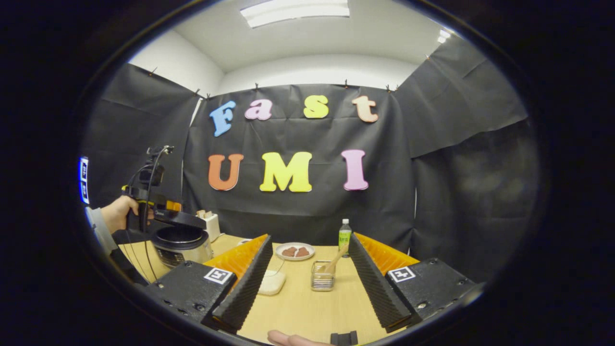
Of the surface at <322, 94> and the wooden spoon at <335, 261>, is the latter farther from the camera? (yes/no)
no
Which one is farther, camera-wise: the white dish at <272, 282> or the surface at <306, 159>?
the surface at <306, 159>
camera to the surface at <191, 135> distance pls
1.084m
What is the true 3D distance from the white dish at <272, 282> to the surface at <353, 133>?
1.115m
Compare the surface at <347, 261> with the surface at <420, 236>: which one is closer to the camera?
the surface at <347, 261>
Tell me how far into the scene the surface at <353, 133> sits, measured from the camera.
1.064m
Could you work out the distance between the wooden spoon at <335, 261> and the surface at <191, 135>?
1.545m
